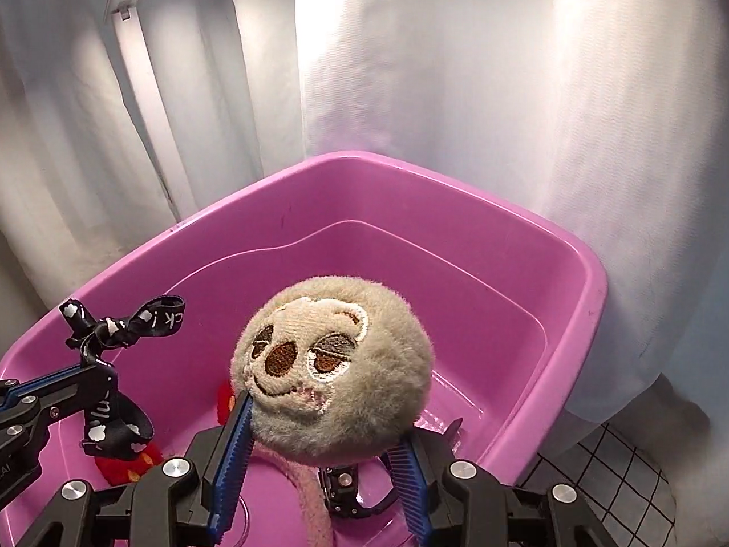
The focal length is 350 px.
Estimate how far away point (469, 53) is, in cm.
20.0
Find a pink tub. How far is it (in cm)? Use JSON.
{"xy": [505, 291], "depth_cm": 22.7}
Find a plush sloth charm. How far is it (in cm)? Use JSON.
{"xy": [334, 360], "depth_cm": 9.4}
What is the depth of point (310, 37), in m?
0.209
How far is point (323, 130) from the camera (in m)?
0.272
